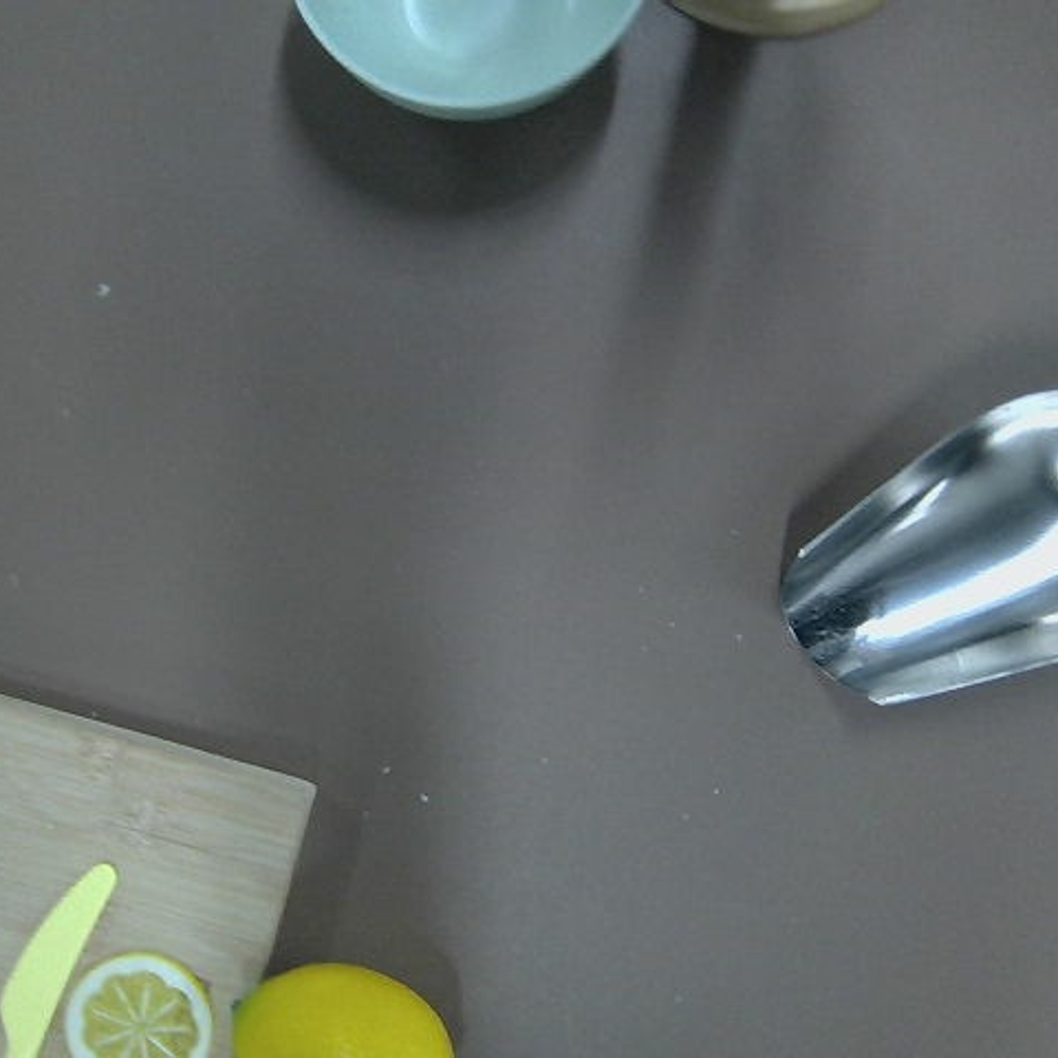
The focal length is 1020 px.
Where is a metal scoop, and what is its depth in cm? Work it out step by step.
Location: (1008, 552)
Endpoints: (953, 435), (1020, 671)
Span in the image = sqrt((1020 - 953)**2 + (671 - 435)**2) = 245 px
Real span ~ 9.2 cm
Depth = focal length * real span / span in the image = 1020 * 9.2 / 245 = 38.3 cm
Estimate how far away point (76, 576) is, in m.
0.418
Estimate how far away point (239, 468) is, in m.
0.415
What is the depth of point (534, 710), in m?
0.412
